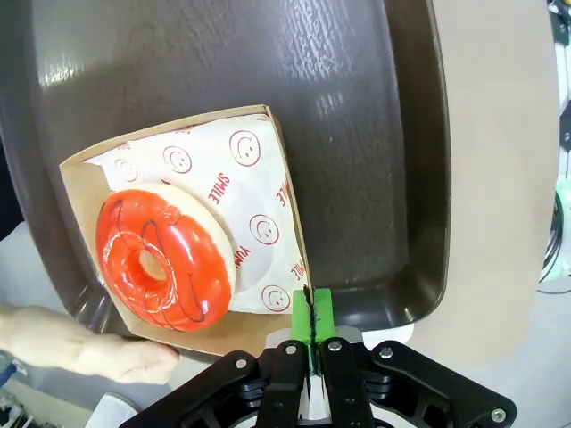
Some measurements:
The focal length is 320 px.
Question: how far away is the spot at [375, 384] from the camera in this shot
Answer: around 98 mm

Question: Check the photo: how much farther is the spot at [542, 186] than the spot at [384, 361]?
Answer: around 262 mm

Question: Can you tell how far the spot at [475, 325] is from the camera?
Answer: around 470 mm

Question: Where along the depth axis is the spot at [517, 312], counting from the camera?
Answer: around 452 mm

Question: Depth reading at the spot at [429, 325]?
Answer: around 478 mm

